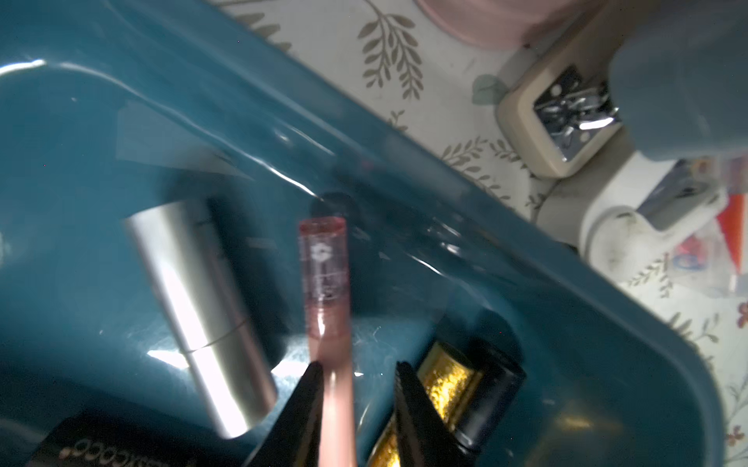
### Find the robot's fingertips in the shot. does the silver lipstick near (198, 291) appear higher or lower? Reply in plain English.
In the shot, the silver lipstick near (198, 291) appears higher than the robot's fingertips.

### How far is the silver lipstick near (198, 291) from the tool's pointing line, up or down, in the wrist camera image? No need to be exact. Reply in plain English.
The gripper-frame vertical offset from the gripper line to the silver lipstick comes out to 0.03m up.

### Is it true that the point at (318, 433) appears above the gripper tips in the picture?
No.

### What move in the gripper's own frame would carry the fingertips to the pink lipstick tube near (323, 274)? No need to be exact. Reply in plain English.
The displacement from the fingertips to the pink lipstick tube in the end-effector frame is 0.01m to the left, 0.04m up and 0.01m forward.

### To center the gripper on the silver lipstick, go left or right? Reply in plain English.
Aligning the TCP with the silver lipstick requires a shift to the left.

